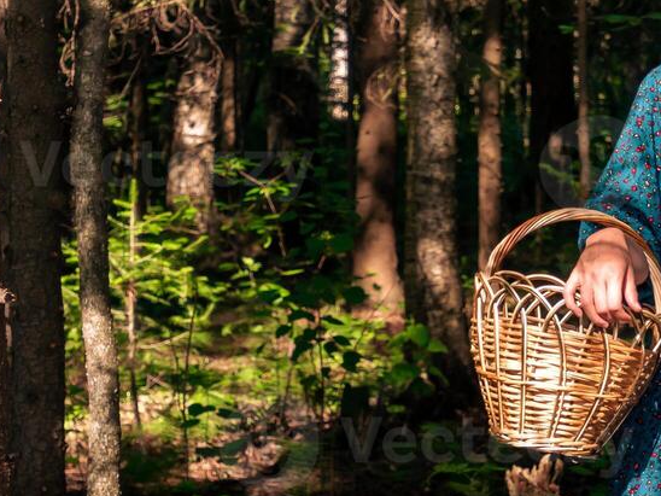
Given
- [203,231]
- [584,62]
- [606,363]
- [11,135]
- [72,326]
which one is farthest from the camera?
[203,231]

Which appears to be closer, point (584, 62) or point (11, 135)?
point (11, 135)

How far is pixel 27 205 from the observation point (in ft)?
16.4

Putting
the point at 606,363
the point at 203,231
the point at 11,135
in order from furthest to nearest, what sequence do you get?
the point at 203,231 > the point at 11,135 > the point at 606,363

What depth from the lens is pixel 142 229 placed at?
8.81 m

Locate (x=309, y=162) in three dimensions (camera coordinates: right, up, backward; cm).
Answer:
(-19, 76, -1364)

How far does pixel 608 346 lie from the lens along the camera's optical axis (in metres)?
3.00

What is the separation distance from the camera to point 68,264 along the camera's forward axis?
925cm

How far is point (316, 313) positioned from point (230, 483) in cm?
103

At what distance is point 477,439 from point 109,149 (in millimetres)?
5376

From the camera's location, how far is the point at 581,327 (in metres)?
3.14

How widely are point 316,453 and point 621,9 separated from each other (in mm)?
6654

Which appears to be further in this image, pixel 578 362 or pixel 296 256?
pixel 296 256

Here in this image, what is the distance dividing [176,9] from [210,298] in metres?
1.90

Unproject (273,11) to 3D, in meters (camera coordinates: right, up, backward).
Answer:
(-0.60, 2.48, -16.20)

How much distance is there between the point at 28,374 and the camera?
5.07 meters

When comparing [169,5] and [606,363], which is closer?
[606,363]

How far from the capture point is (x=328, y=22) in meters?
12.2

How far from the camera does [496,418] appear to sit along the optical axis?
3.16 metres

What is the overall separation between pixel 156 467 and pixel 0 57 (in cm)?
451

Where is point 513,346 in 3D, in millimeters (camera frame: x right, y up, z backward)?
(367, -198, -3113)

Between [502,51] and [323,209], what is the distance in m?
2.13

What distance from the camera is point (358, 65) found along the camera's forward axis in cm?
1421
